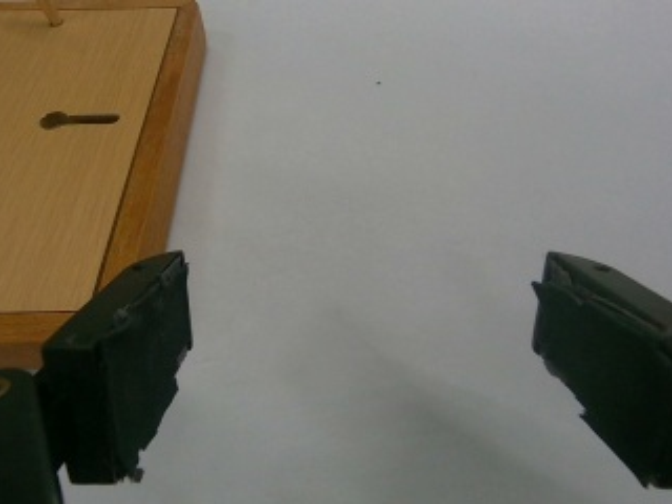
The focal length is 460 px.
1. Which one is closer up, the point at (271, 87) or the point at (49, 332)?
The point at (49, 332).
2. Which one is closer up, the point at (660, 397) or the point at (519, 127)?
The point at (660, 397).
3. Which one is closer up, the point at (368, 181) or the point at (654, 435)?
The point at (654, 435).
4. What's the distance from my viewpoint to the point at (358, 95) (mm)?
204 millimetres.
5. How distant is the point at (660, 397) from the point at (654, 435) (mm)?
6 millimetres.
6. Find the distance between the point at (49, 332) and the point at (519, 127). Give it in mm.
187 millimetres.
